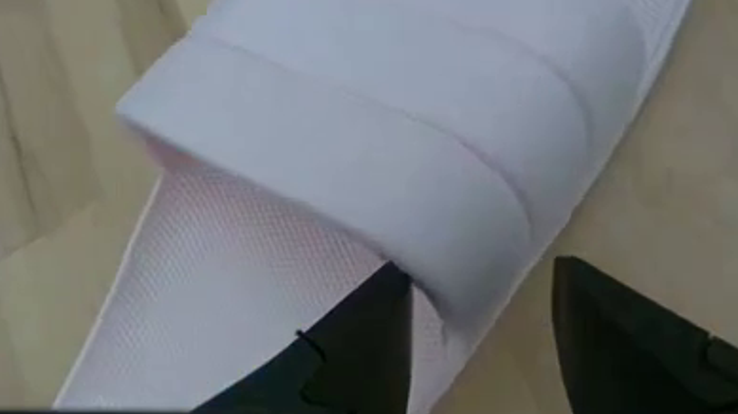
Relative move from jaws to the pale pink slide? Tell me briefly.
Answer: Head 0.019 metres to the left, 0.024 metres up and 0.030 metres forward.
